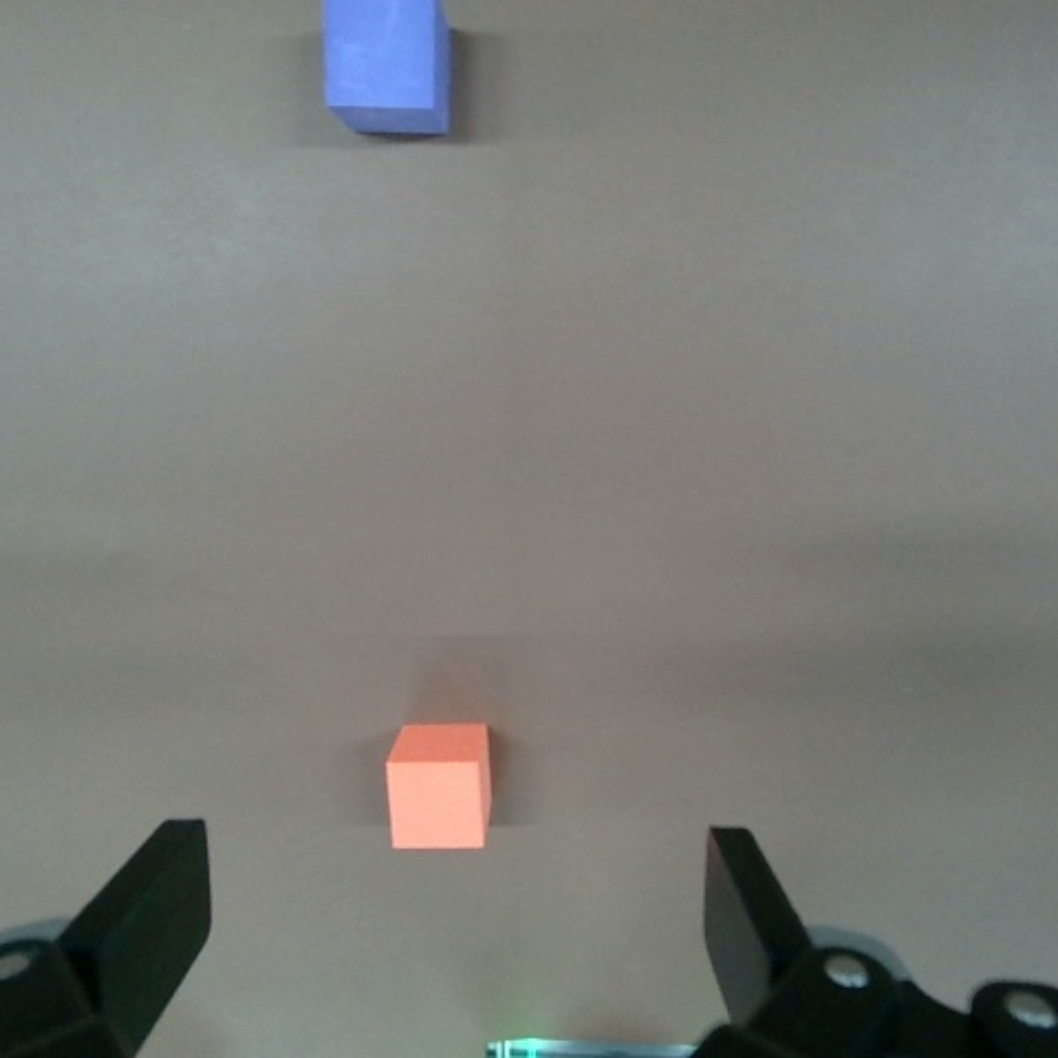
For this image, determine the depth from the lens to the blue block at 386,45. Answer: 0.450 m.
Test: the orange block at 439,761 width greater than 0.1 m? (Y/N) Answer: N.
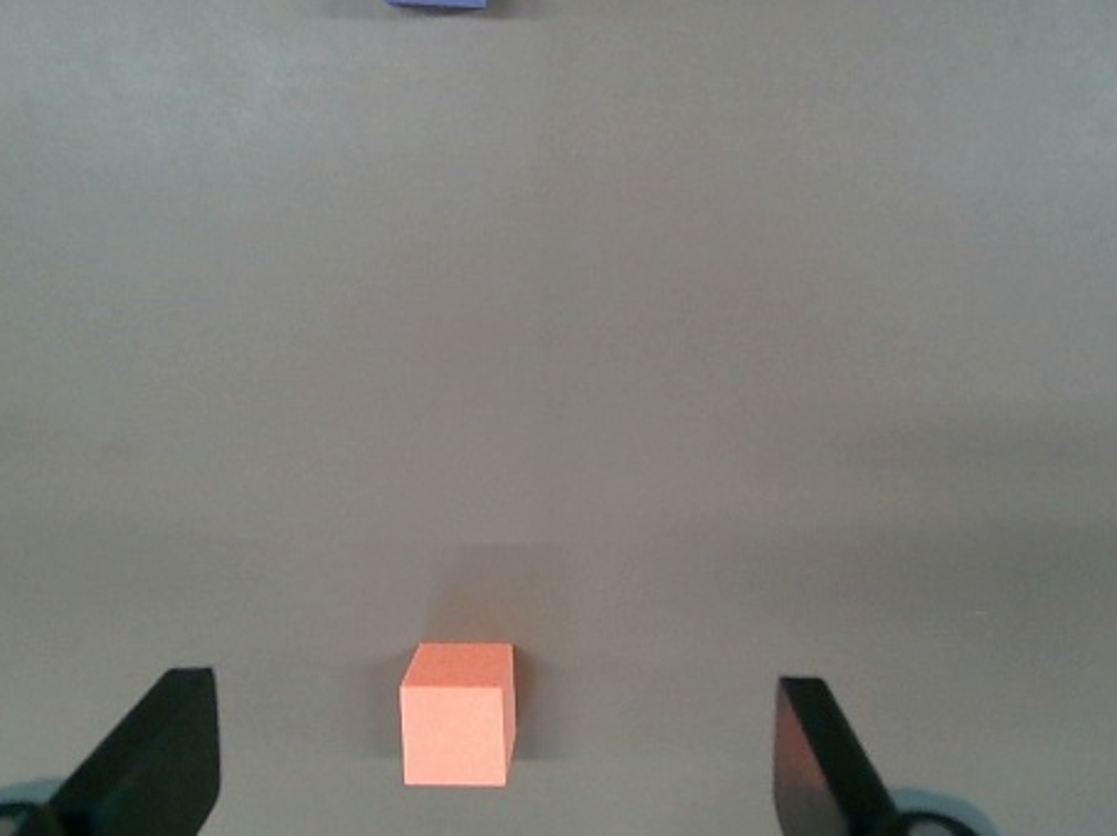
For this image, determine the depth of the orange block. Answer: 0.549 m.
